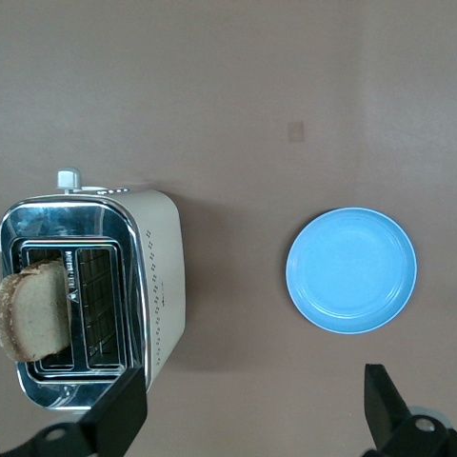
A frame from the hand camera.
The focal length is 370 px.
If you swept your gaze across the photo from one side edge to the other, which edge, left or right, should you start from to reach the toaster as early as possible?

left

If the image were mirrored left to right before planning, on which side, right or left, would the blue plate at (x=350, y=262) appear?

left

